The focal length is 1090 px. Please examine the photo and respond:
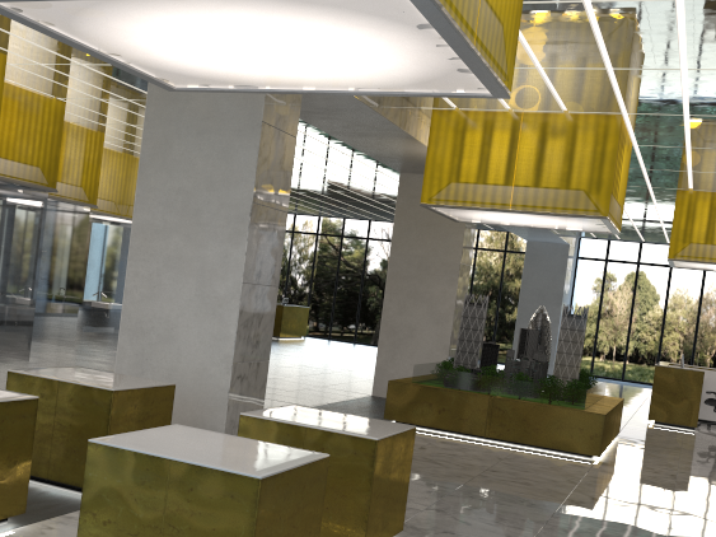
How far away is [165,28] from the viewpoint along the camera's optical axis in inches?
311

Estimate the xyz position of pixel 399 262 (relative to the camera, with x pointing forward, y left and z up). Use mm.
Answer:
(27329, -899, 129)

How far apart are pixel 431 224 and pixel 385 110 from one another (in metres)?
8.27

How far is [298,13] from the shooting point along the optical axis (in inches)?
286

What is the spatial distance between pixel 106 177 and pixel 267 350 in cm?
1903

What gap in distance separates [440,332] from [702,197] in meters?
7.96

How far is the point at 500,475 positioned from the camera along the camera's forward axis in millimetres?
17172

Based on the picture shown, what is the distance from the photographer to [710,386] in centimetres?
3347

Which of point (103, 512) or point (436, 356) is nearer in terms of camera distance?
point (103, 512)

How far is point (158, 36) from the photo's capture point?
8172mm

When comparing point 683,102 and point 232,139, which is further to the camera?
point 683,102

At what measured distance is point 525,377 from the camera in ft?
71.4

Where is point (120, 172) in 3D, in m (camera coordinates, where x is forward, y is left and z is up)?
(33.23, 7.14, 3.01)

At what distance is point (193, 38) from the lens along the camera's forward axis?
323 inches

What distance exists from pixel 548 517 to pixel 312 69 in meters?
7.35

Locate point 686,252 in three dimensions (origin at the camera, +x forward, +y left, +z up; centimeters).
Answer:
(3069, -773, 36)

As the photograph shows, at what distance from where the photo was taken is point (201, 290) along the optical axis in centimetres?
1379

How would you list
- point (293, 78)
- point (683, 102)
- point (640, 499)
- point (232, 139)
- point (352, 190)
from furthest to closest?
point (352, 190) > point (683, 102) > point (640, 499) > point (232, 139) > point (293, 78)

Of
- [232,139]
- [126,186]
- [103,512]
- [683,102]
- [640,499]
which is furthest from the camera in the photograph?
[126,186]

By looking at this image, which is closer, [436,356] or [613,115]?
[613,115]

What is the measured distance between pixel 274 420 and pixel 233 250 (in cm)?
391

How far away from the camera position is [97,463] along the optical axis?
7.41 m

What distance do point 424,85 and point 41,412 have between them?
4936 millimetres
